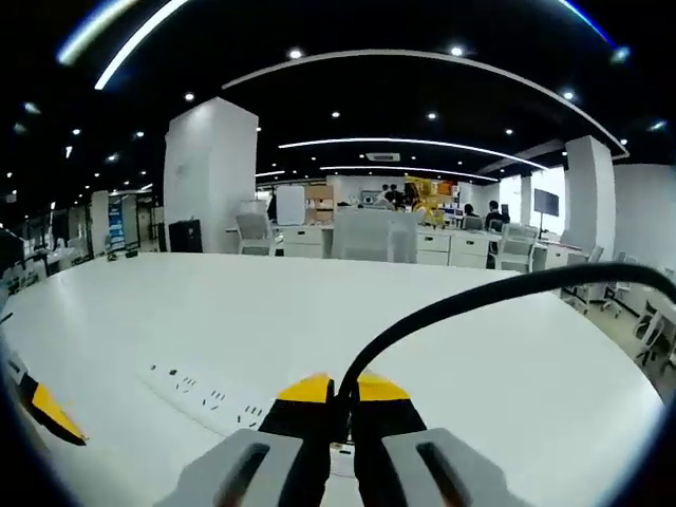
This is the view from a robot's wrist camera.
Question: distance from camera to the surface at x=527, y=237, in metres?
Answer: About 1.623 m

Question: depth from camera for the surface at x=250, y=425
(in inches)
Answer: About 5.5 in

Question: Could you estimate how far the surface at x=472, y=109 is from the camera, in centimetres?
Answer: About 250.1 cm

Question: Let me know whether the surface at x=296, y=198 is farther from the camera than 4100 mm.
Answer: No

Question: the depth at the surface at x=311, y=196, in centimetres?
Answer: About 255.0 cm

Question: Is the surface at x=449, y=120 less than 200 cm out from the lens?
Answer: No

